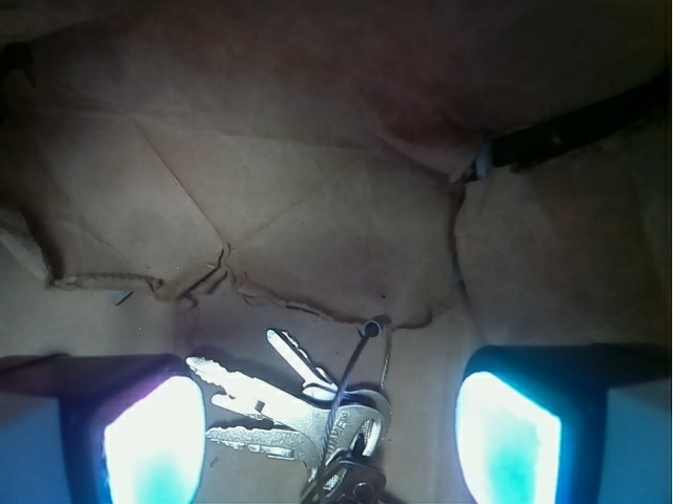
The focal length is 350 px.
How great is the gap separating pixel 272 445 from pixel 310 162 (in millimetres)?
91

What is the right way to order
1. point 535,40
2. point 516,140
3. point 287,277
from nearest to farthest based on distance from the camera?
point 535,40 → point 516,140 → point 287,277

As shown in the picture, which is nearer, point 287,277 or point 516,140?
point 516,140

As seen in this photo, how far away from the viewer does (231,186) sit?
4.33 inches

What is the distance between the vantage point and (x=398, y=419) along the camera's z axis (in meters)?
0.112

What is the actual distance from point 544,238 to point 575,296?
0.018 metres

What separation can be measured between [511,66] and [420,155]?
35 mm

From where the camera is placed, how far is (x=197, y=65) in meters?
0.100

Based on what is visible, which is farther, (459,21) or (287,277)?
(287,277)

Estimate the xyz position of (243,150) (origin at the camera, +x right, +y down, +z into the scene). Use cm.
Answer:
(-2.5, -3.4, 11.1)

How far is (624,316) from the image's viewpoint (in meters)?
0.076

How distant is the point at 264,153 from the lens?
0.112 meters

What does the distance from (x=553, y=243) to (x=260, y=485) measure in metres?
0.111

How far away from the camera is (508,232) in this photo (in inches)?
4.03

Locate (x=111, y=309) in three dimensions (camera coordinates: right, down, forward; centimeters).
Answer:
(-6.2, 1.6, 10.1)

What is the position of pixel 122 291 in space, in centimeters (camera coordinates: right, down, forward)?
(-5.9, 1.0, 10.1)

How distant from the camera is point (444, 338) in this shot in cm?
11.7

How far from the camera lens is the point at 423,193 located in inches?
4.71

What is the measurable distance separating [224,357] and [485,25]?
0.352 feet

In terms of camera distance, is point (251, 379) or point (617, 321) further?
point (251, 379)

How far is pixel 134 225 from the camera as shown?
10.3cm

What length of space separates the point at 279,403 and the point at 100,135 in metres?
0.098

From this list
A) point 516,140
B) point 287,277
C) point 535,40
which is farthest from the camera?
point 287,277
